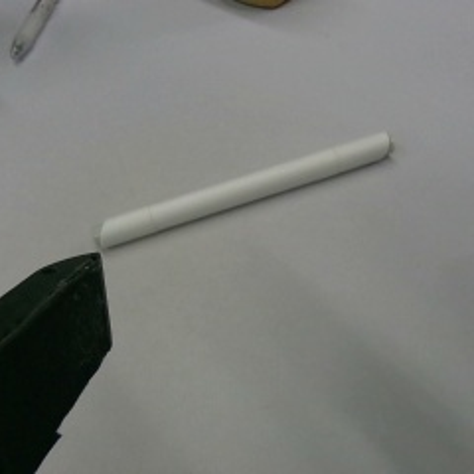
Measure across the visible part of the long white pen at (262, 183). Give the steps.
Real size: about 14.4 cm
Edges: (96, 237), (390, 143)
Size in pixels = sqrt((390 - 96)^2 + (237 - 143)^2) = 309 px
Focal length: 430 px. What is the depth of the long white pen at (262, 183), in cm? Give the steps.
Distance from the camera = focal length * real size / size in pixels = 430 * 14.4 / 309 = 20.0 cm
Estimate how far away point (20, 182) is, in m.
0.236
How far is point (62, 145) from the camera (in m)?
0.251
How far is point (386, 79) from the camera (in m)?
0.248
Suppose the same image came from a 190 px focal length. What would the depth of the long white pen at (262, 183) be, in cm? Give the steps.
Distance from the camera = focal length * real size / size in pixels = 190 * 14.4 / 309 = 8.9 cm
